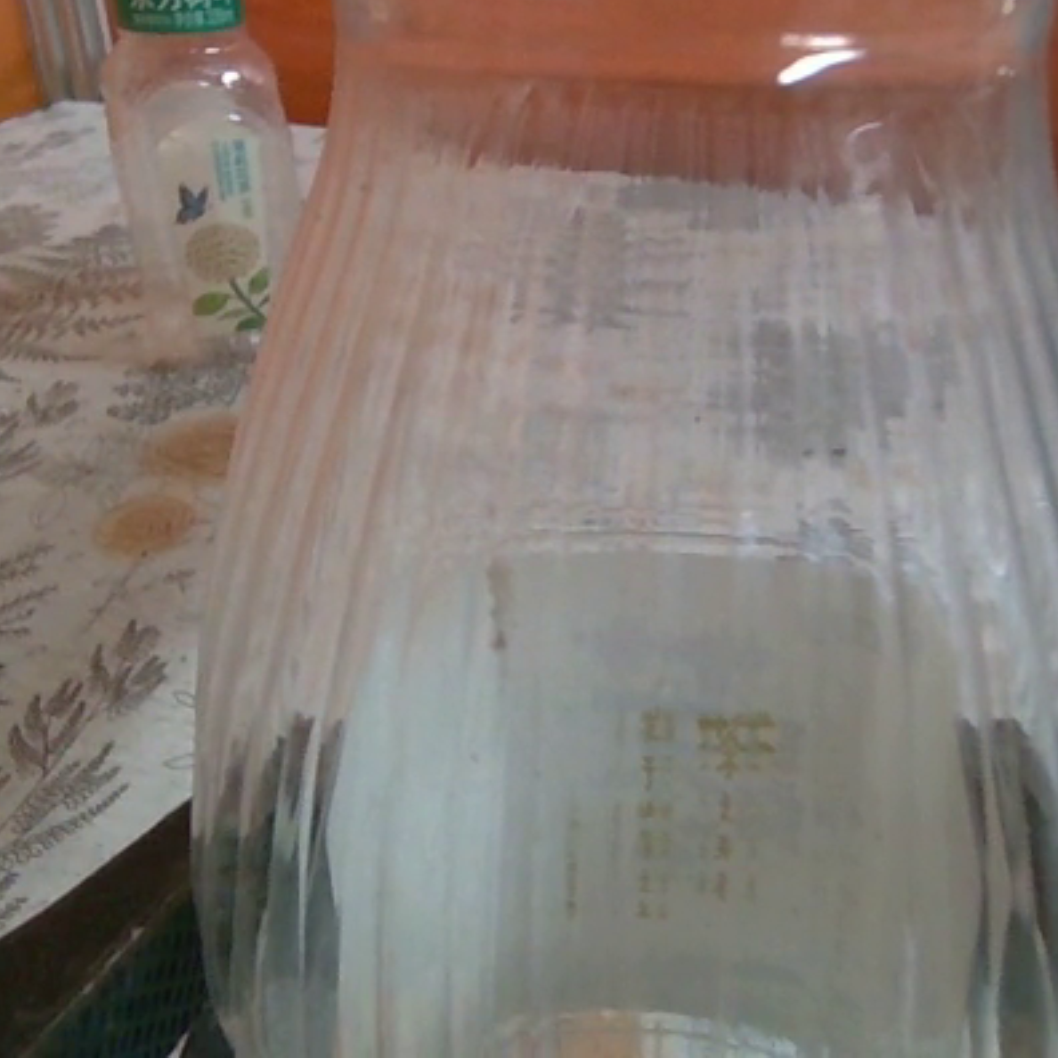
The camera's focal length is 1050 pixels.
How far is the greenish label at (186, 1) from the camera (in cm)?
31.9
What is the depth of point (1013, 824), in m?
0.06
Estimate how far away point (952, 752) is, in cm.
6.4
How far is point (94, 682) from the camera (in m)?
0.24
